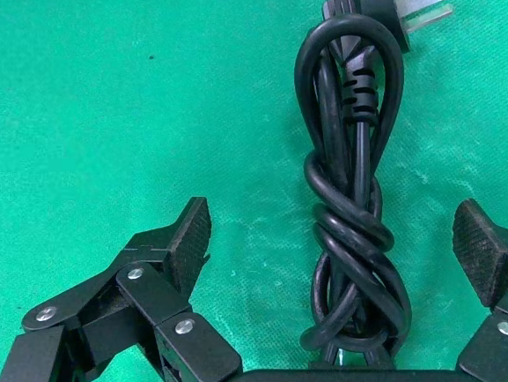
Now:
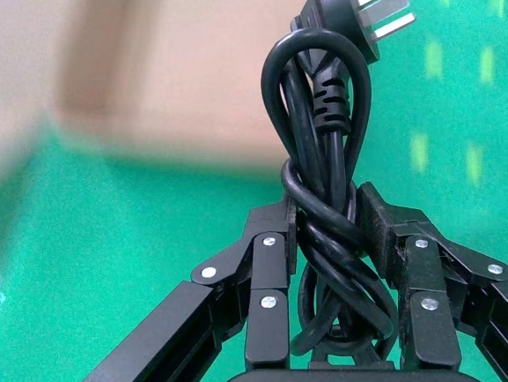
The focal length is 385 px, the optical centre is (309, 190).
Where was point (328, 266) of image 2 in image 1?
moved
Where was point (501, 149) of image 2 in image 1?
out of view
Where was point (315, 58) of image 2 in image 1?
moved
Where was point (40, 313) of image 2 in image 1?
out of view
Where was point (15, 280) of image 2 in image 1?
out of view
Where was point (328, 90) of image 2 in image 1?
moved
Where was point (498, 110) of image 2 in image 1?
out of view
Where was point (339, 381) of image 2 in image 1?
on the gripper
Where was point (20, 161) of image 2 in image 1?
out of view
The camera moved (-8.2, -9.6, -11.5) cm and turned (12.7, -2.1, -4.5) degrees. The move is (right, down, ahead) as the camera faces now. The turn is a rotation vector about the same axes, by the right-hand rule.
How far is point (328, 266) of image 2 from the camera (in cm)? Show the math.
Same point in image 1: it moved, so can't triangulate
Depth ≈ 13.6 cm
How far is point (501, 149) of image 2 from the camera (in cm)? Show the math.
Same point in image 1: out of view, so can't triangulate
Depth ≈ 29.5 cm
